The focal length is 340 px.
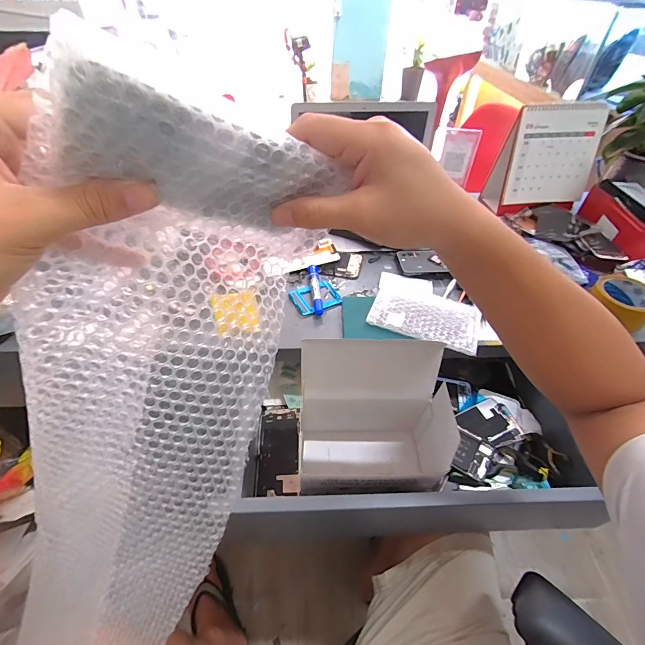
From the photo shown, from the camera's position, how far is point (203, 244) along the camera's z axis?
0.873ft

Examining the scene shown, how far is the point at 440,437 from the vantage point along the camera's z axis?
0.475 m

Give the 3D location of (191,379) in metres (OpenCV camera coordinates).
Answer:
(-0.104, 0.046, 0.272)

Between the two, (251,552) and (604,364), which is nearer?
(604,364)

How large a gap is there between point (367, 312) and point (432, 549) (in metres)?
0.398

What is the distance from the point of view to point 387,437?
1.993 feet

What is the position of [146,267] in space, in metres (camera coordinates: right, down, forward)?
(-0.120, -0.037, 0.233)

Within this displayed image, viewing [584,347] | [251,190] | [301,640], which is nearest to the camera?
[251,190]

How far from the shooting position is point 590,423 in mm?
316

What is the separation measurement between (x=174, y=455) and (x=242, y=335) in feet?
0.388

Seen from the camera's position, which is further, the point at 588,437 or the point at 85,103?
the point at 588,437

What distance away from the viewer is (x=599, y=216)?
783 mm

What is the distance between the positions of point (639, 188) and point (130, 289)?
3.437 ft

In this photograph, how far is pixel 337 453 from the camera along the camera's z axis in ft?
1.876

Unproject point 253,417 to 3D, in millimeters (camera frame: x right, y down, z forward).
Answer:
(-62, 85, 307)

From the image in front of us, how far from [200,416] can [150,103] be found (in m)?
0.219

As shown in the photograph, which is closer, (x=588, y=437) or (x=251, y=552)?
(x=588, y=437)

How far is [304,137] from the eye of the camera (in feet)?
0.731

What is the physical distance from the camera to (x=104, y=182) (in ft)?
0.629

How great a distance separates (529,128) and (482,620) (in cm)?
92.0

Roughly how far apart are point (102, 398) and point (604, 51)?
284.5 centimetres

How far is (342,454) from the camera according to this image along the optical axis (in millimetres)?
572

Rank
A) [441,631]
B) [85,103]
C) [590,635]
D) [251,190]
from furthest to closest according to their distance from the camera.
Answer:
[441,631] > [590,635] > [251,190] > [85,103]
